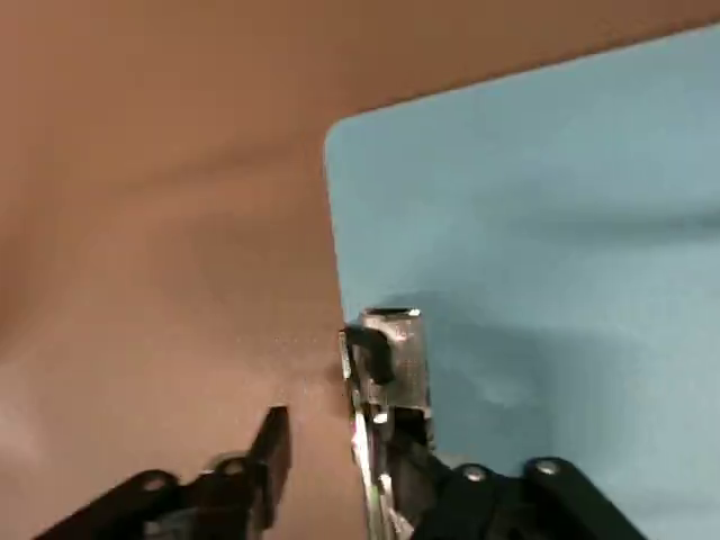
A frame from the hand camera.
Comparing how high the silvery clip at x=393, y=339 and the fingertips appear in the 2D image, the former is higher.
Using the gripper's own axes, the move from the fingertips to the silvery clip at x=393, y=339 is 19 mm to the right, 35 mm up and 11 mm back.
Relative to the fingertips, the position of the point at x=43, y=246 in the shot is higher.
